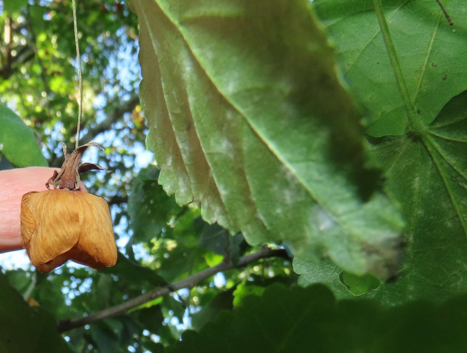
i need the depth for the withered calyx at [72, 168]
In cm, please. 11.7cm
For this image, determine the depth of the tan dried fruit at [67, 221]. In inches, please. 4.2in
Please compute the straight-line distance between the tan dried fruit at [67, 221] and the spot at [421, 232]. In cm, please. 6.0cm
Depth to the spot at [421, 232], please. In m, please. 0.103m
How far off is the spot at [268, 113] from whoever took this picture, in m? 0.083m
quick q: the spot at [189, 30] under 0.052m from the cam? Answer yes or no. no
